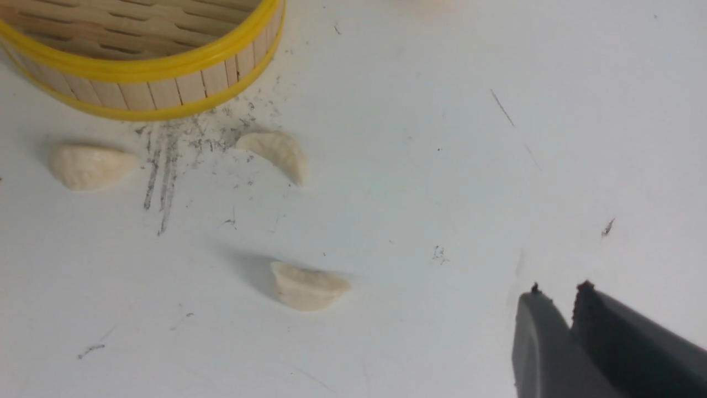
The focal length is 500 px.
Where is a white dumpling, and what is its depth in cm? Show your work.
Position in the image: (86, 166)
Endpoints: (91, 190), (93, 146)
Apparent span = √((93 − 91)² + (190 − 146)²) = 44 px
Physical span ≈ 3.3 cm
Distance = focal length × physical span / apparent span = 500 × 3.3 / 44 = 37.5 cm
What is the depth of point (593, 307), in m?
0.101
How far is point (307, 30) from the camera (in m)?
0.447
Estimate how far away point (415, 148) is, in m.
0.424
